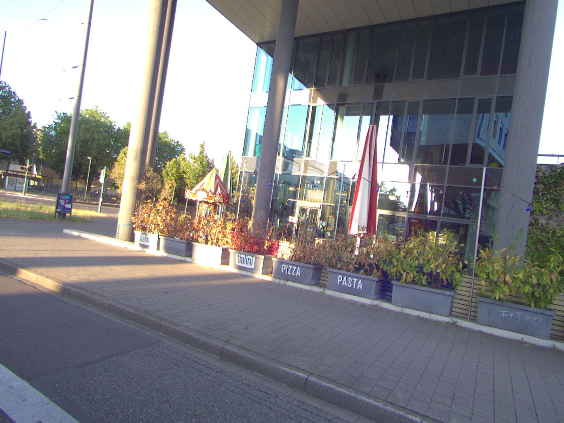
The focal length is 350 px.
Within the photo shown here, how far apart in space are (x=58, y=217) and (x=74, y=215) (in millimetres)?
3914

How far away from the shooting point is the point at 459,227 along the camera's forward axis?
13469 millimetres

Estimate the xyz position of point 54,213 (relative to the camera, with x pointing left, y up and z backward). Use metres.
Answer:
(13.16, -0.12, -20.63)

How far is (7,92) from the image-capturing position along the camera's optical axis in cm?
5692

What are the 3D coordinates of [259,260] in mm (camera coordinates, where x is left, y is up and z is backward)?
(489, -1060, -7755)

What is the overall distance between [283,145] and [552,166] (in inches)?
512

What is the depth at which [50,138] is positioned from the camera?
63.1 m

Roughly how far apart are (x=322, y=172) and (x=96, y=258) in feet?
36.4

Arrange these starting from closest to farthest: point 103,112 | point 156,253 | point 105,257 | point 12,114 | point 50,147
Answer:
point 105,257 → point 156,253 → point 12,114 → point 50,147 → point 103,112

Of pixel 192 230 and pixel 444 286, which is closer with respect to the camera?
pixel 444 286

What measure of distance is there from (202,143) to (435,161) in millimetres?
22574

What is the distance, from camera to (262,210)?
1190cm

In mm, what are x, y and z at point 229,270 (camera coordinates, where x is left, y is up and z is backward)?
(1240, -1357, -8253)

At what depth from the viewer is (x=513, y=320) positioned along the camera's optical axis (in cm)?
520

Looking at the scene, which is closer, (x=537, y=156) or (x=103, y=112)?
(x=537, y=156)

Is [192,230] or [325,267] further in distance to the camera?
[192,230]

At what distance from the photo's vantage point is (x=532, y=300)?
17.0 ft

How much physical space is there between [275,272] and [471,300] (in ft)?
12.5

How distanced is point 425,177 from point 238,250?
9.62 m

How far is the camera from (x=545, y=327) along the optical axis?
4.95m

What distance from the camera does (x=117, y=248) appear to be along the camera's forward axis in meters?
10.1

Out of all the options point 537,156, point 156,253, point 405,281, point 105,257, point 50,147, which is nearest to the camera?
point 405,281

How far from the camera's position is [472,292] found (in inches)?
230
